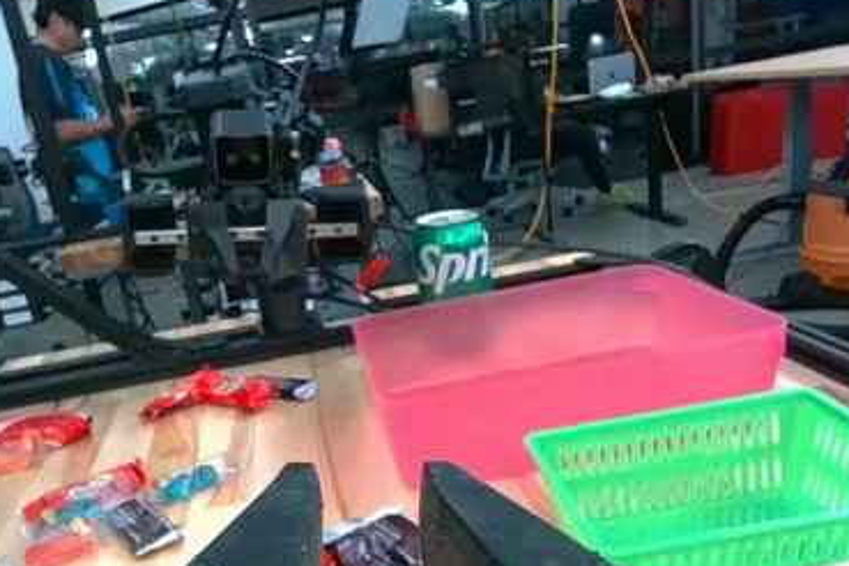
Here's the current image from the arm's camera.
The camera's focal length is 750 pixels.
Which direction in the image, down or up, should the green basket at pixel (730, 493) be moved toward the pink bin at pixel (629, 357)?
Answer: up
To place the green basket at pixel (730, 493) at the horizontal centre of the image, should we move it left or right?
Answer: left
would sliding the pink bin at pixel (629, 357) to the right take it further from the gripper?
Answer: Yes.
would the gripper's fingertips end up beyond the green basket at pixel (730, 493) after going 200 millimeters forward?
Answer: No.
